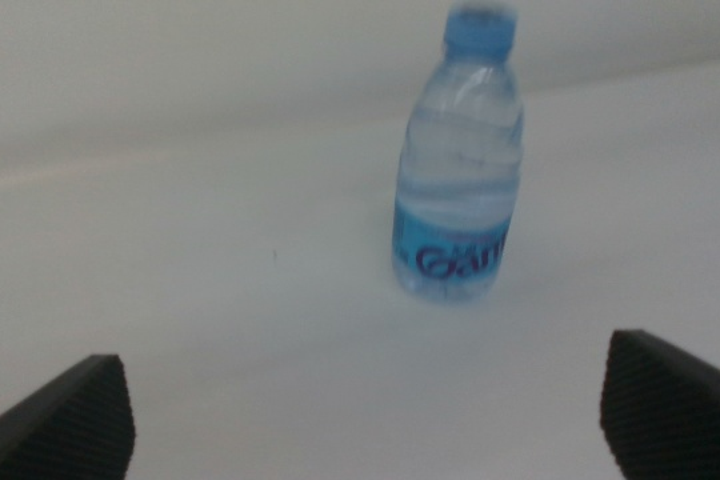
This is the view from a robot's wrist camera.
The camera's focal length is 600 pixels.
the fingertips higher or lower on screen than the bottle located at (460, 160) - lower
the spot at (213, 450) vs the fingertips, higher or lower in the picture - lower
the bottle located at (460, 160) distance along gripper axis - 7.4 in
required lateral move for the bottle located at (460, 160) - right
